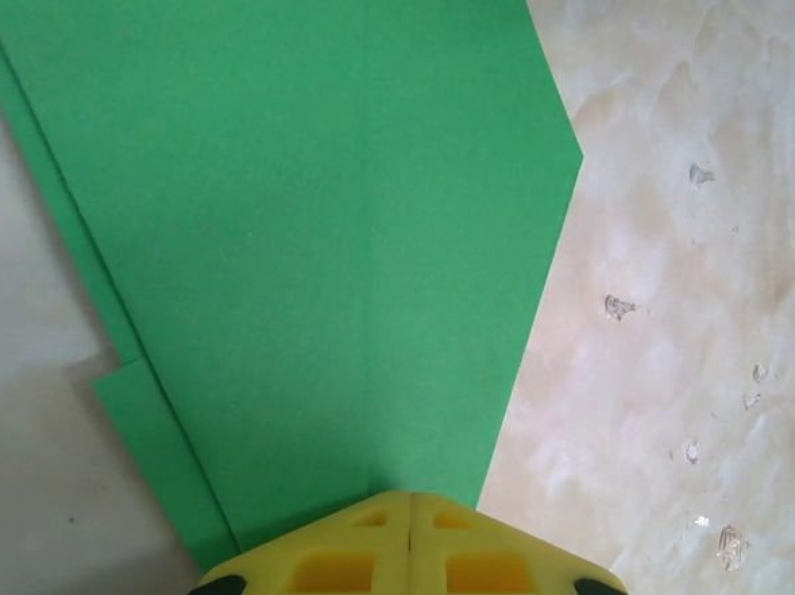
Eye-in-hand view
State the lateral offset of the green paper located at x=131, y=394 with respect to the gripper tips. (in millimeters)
left by 37

